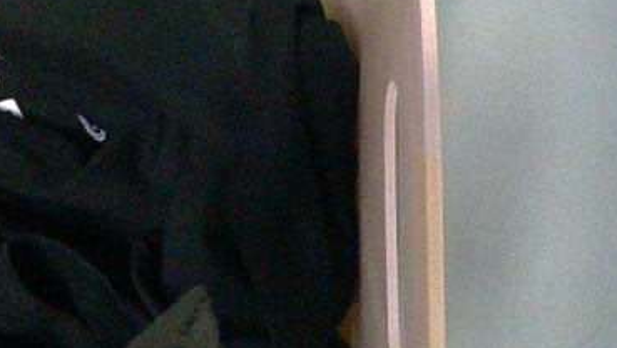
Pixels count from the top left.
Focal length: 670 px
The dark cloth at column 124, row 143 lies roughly 24 cm from the fingertips.
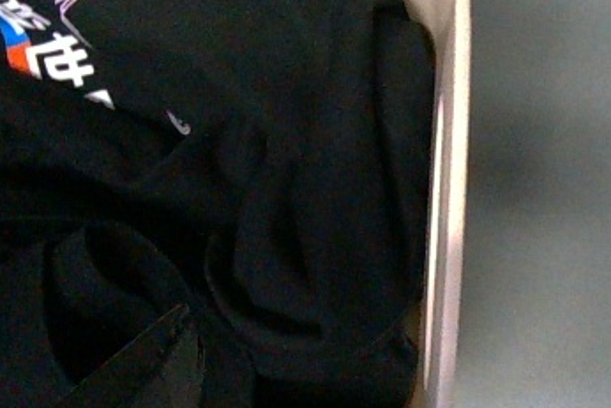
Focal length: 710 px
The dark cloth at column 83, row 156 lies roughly 27 cm from the fingertips.
